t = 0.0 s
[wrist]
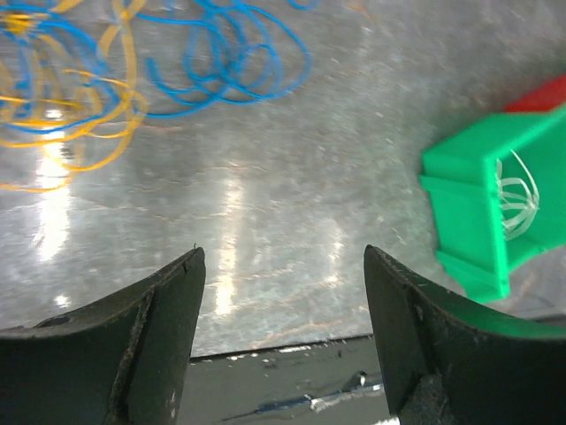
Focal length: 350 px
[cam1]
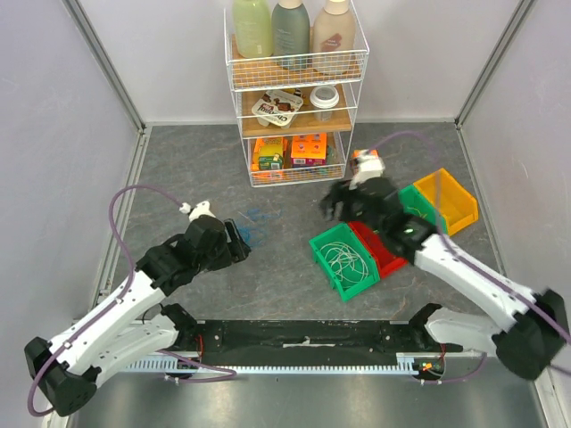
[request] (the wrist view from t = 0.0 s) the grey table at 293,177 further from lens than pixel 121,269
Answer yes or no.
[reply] yes
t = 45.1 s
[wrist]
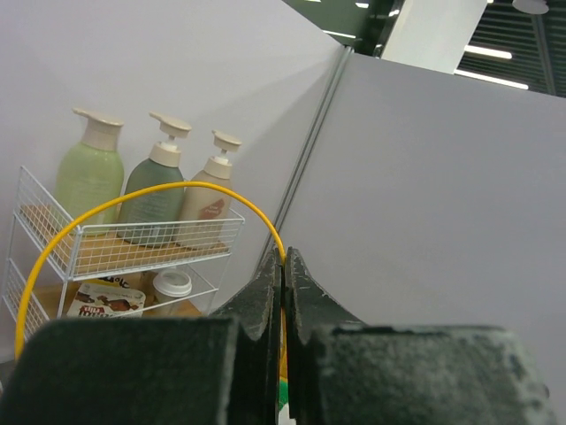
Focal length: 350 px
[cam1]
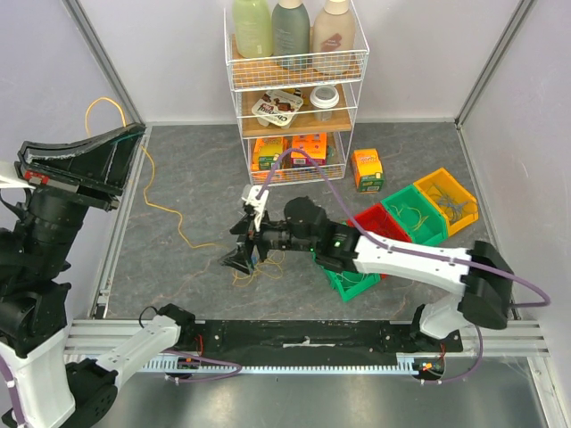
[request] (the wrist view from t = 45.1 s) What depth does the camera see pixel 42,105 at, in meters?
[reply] 0.601
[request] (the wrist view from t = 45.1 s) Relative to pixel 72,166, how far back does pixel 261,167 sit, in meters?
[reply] 0.556
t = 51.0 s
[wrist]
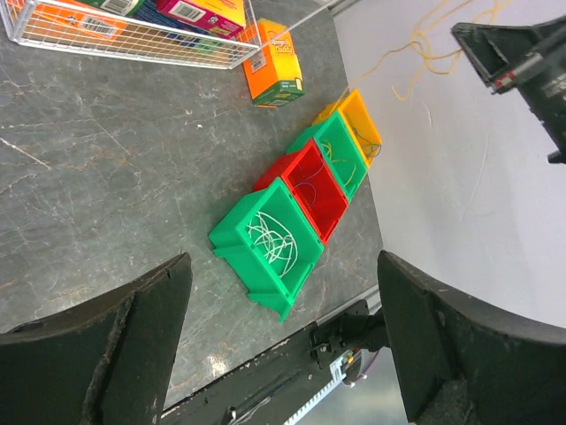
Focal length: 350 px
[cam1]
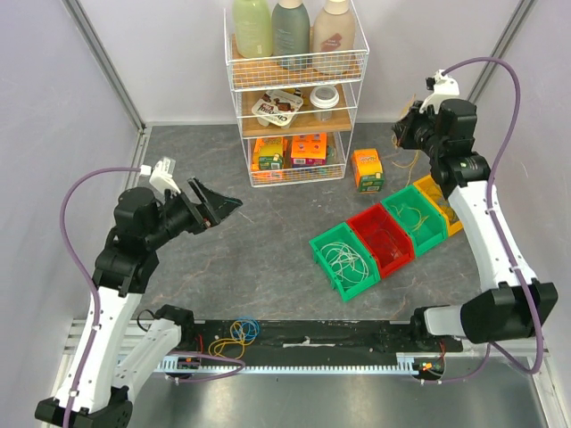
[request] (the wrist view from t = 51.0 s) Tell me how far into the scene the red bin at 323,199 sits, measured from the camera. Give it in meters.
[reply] 0.640
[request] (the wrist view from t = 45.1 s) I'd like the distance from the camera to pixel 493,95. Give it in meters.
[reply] 0.808
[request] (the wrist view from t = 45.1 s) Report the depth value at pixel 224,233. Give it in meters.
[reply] 0.708
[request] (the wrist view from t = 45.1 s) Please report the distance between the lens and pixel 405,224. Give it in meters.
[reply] 0.935
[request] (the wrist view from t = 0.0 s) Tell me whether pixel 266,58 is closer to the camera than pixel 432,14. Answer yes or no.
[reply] yes
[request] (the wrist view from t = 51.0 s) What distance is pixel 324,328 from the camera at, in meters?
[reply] 0.630
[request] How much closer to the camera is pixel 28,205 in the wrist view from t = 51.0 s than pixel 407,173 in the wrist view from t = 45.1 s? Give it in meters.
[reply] 0.599
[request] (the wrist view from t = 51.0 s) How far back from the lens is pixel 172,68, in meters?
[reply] 0.493
